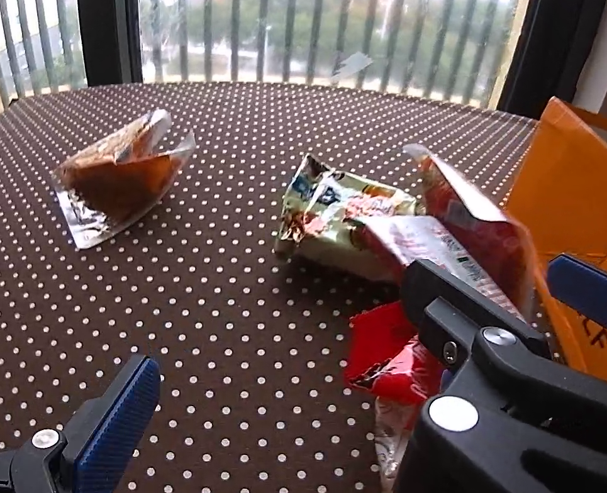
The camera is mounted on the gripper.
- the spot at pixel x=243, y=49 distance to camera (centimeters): 59.4
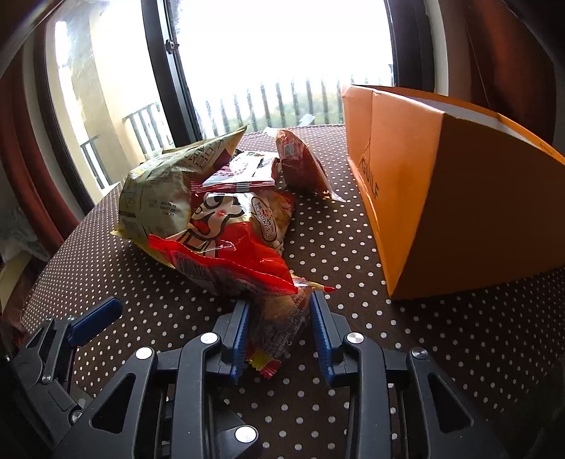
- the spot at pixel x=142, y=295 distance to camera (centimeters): 16.3
